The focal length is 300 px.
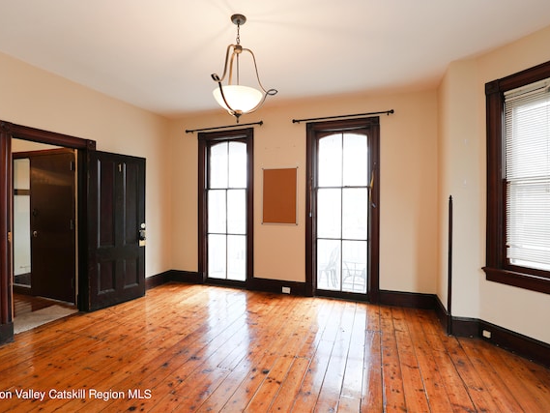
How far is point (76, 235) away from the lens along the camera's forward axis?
3.94m

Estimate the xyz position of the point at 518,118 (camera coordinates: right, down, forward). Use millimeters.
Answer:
(2293, -828, 2762)

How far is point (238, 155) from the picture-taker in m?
4.94

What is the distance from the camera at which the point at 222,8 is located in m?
2.31

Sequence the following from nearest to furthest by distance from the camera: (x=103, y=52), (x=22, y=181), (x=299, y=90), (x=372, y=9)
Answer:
(x=372, y=9) → (x=103, y=52) → (x=299, y=90) → (x=22, y=181)

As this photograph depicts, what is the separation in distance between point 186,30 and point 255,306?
3.26 metres

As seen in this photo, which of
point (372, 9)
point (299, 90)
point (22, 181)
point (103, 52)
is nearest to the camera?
point (372, 9)

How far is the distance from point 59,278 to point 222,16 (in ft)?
12.8

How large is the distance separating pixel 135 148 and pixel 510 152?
4784 millimetres

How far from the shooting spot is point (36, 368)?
253 centimetres

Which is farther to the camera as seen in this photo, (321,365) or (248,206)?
(248,206)

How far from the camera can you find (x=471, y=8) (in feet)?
7.43

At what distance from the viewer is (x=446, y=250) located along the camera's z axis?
3.38 m

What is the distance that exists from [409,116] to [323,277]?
254 cm

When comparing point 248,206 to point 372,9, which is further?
point 248,206

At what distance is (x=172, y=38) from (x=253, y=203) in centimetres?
257

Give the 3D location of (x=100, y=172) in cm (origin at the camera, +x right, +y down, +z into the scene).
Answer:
(-228, -44, 393)

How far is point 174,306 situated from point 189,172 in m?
2.25

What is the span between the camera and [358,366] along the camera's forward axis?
2534 millimetres

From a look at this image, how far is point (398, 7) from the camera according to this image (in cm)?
227

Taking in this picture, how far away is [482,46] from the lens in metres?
2.83

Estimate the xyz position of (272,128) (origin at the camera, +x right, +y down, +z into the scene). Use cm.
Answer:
(-4, -121, 462)

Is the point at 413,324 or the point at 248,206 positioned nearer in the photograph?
the point at 413,324
